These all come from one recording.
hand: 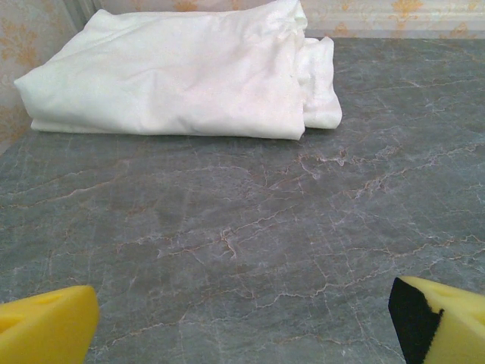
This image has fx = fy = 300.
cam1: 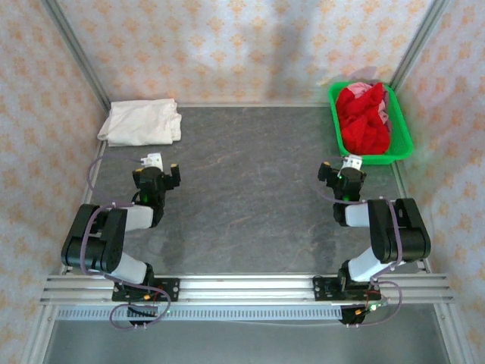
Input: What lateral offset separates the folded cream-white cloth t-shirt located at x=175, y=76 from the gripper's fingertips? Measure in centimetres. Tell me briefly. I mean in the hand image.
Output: That's 6.1 centimeters to the left.
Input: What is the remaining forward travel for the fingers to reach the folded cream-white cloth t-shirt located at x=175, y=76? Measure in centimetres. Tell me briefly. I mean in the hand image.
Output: 21.1 centimeters.
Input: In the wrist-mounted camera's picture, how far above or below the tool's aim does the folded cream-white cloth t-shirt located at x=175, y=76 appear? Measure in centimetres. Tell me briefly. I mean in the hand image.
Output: Shift 4.2 centimeters up to line up.
